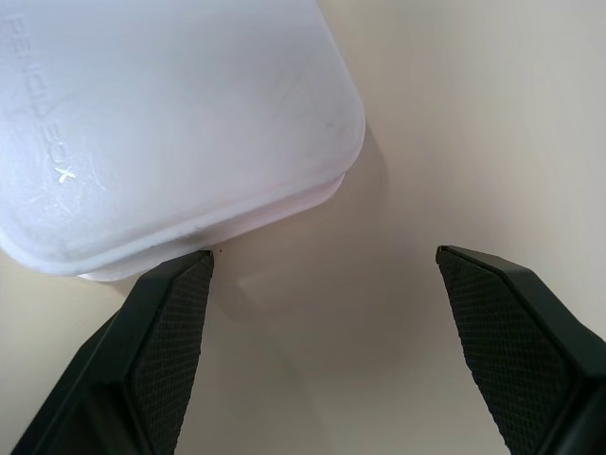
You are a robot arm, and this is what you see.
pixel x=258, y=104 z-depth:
8.7 cm.
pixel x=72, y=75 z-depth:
8.4 cm.
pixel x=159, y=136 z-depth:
8.3 cm.
